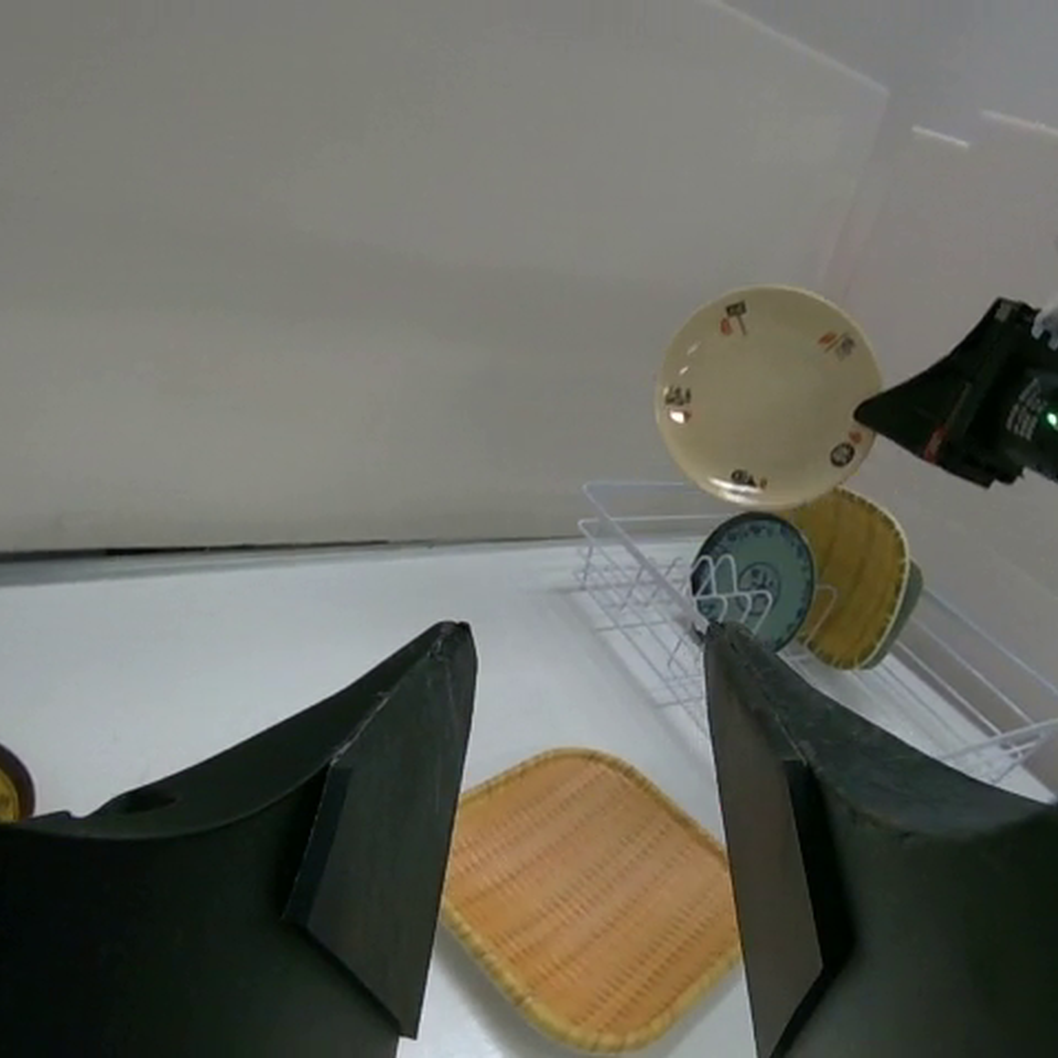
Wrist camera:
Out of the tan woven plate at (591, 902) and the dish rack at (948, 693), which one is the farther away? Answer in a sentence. Of the tan woven plate at (591, 902) and the dish rack at (948, 693), the more remote from the camera is the dish rack.
